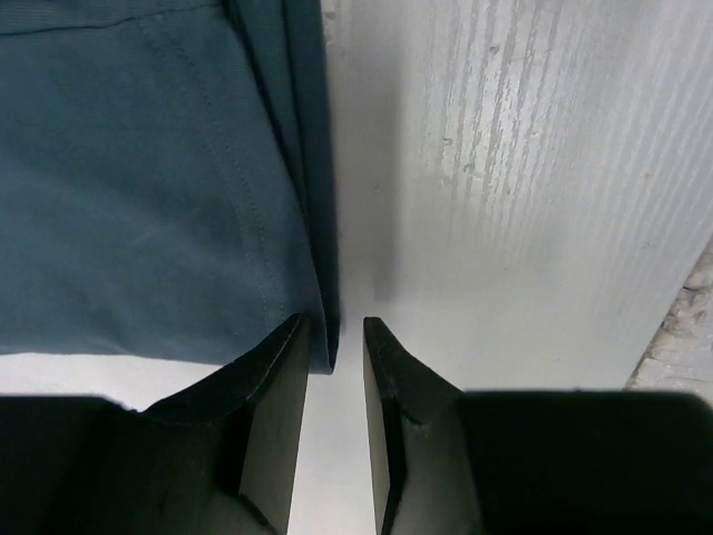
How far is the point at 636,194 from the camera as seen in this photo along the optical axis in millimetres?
129

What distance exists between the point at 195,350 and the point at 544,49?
154 mm

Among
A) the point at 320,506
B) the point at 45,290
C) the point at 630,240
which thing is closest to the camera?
the point at 630,240

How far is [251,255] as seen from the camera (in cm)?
14.5

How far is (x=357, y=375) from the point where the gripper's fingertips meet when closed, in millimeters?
42

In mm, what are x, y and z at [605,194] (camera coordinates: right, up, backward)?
(76, 24, -130)

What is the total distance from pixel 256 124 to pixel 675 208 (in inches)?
5.02

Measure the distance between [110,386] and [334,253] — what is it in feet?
0.431

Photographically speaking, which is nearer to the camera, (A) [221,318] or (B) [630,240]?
(B) [630,240]

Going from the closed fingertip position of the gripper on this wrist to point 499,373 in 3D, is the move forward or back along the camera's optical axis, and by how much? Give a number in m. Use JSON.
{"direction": "forward", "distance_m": 0.028}

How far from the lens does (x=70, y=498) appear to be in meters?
0.032

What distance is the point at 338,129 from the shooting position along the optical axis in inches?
4.91

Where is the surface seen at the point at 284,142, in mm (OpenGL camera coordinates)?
(-19, 38, -124)

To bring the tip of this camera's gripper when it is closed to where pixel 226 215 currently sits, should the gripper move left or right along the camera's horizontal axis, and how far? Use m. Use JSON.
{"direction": "left", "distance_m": 0.034}

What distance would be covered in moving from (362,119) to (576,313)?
0.338 feet

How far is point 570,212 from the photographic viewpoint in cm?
13.4

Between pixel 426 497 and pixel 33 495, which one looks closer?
pixel 33 495

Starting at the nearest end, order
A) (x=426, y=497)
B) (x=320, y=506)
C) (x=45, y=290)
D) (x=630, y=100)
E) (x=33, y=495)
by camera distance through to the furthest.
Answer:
(x=33, y=495) < (x=426, y=497) < (x=630, y=100) < (x=45, y=290) < (x=320, y=506)

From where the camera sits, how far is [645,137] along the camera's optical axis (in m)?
0.120

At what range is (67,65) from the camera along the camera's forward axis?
0.116 metres

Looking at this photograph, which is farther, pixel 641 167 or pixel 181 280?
pixel 181 280

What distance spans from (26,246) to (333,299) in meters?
0.109

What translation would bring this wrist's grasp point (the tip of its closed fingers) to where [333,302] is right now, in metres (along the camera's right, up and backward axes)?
(-0.001, 0.007, -0.009)

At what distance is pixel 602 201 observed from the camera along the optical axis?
0.431 ft

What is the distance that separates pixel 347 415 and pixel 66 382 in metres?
0.131

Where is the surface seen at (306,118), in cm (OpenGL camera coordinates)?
(-1.3, 4.4, -12.2)

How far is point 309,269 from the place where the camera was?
0.480ft
